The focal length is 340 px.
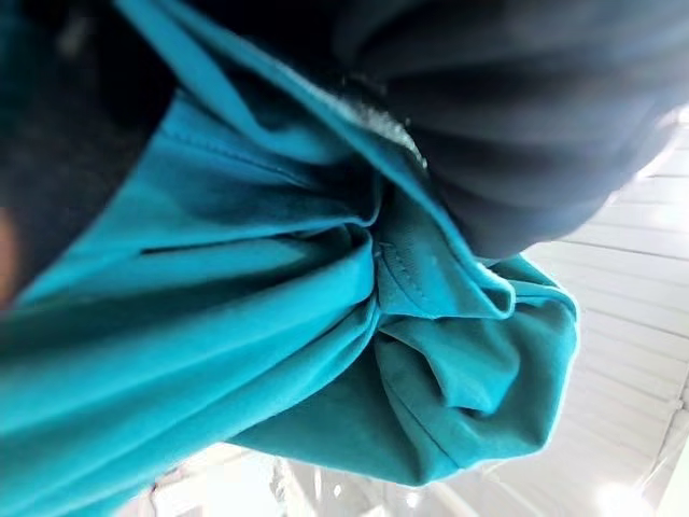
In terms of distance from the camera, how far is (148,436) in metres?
0.070

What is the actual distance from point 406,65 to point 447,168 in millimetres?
21

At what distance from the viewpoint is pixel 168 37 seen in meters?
0.056

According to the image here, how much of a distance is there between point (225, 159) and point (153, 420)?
0.181ft

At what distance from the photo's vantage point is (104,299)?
6.5cm

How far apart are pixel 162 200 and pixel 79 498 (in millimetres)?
65

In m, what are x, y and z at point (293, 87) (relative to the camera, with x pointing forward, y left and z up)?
(0.063, 0.011, 0.035)

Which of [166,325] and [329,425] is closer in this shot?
[166,325]

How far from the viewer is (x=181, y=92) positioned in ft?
0.203

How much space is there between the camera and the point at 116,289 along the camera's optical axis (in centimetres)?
6.6

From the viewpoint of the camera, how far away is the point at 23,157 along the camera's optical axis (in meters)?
0.055

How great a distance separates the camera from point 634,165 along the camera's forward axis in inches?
2.53

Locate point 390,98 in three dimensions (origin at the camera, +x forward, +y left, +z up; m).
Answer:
(0.065, -0.007, 0.034)

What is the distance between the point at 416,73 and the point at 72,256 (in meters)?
0.069

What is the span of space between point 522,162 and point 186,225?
6.7 centimetres

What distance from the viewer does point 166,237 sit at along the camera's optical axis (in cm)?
6.7

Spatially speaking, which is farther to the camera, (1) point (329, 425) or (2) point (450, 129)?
(1) point (329, 425)

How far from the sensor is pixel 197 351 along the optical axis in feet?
0.223

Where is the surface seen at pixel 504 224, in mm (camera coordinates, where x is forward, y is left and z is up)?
(73, -33, 12)
